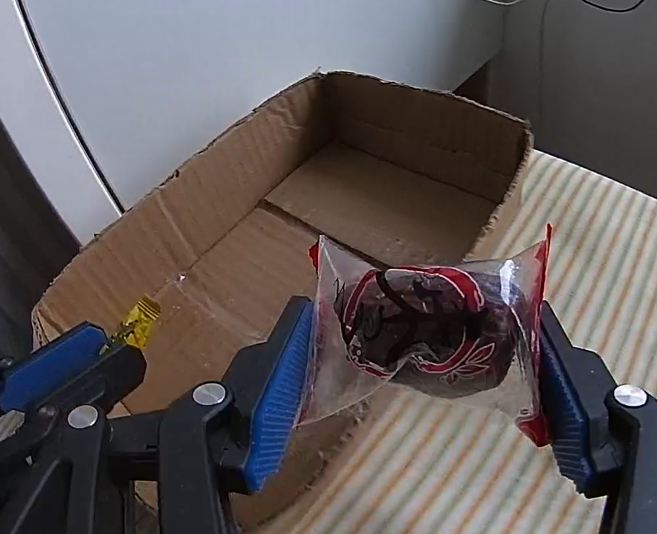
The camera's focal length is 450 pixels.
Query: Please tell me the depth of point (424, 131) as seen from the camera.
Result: 28 centimeters
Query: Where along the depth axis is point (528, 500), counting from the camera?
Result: 17 centimeters
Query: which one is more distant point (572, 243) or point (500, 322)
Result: point (572, 243)
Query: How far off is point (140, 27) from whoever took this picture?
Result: 24 centimeters
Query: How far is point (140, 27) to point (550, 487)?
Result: 35 centimeters
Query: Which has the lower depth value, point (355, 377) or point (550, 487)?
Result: point (355, 377)
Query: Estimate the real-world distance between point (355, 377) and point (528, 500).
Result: 13 centimeters
